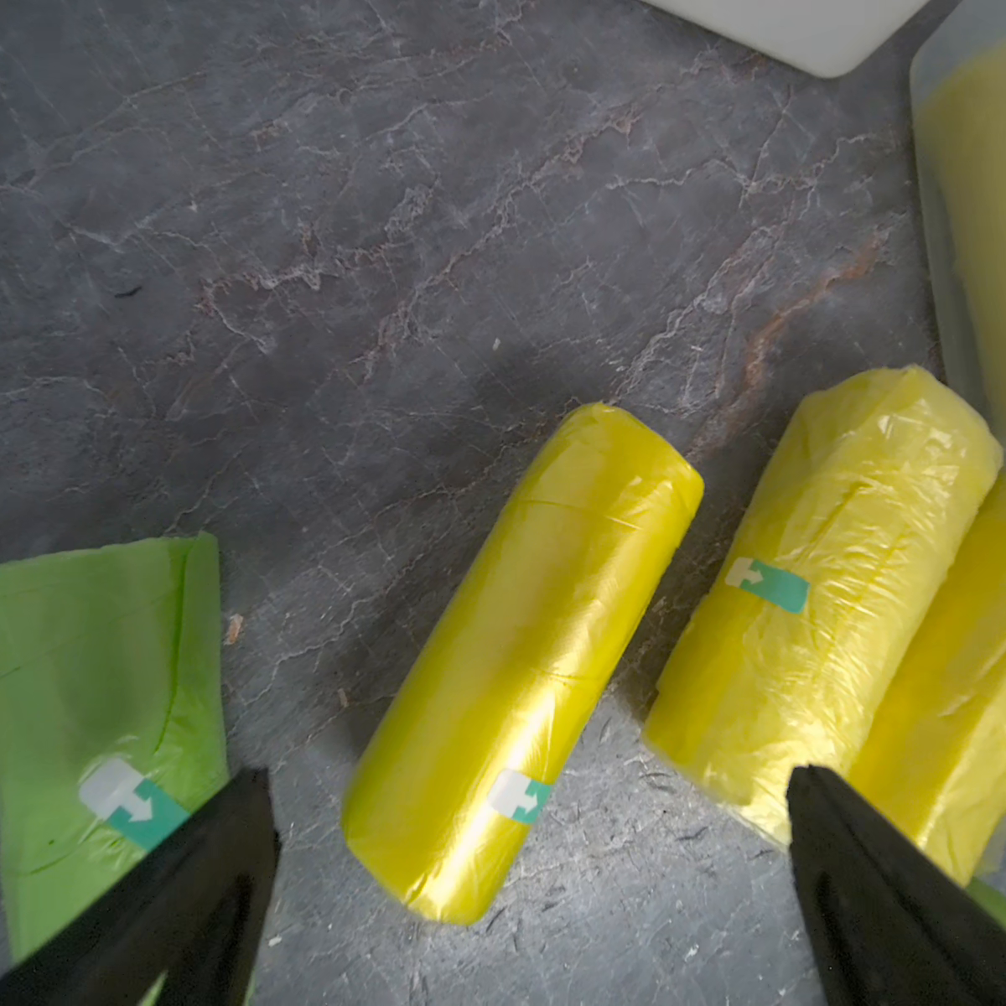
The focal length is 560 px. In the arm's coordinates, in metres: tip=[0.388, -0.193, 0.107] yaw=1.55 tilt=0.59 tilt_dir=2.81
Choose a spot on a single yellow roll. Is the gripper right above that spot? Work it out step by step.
Single yellow roll: at (522, 651)
Spot straight below the gripper: (485, 720)
Gap right in the picture: about 0.011 m
Gap up in the picture: about 0.015 m
Picture right, in the arm's axes = (cos(yaw), sin(yaw)) = (cos(1.55), sin(1.55)) = (0.021, 1.000)
Picture up, in the arm's axes = (-sin(yaw), cos(yaw)) = (-1.000, 0.021)
Move = gap right * picture right + gap up * picture up = 0.011 * (0.021, 1.000) + 0.015 * (-1.000, 0.021) = (-0.015, 0.011) m
New position = tip + move = (0.388, -0.193) + (-0.015, 0.011) = (0.373, -0.182) m
Length of the move = sqrt((-0.015)^2 + 0.011^2) = 0.019 m
Lined up (within 0.02 m)? 0.019 < 0.02, so yes
